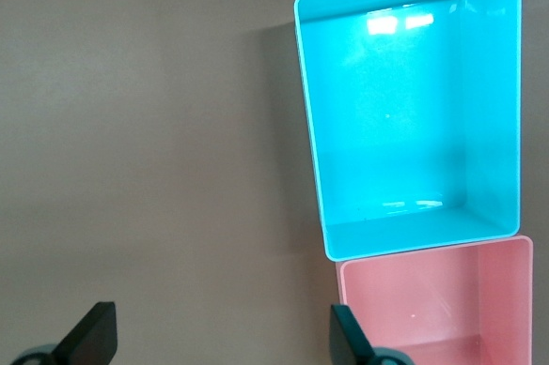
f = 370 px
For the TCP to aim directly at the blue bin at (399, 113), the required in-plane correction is twenty-three centimetres to the right and eleven centimetres up.
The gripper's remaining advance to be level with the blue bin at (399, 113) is thirty-six centimetres.
